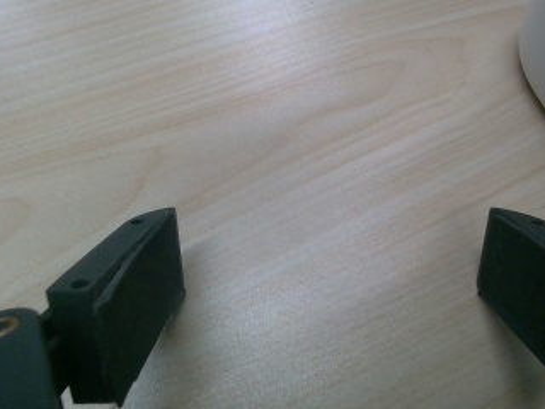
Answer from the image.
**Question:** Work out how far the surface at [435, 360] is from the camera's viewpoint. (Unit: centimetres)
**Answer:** 10.2 centimetres

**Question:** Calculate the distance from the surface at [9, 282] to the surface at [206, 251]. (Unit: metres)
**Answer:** 0.061 metres

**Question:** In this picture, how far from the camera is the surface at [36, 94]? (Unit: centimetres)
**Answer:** 15.1 centimetres

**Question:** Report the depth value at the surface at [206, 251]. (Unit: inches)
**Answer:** 4.7 inches

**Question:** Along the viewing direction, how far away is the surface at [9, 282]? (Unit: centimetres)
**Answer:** 11.7 centimetres

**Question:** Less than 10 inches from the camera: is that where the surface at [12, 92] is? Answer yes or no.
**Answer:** yes

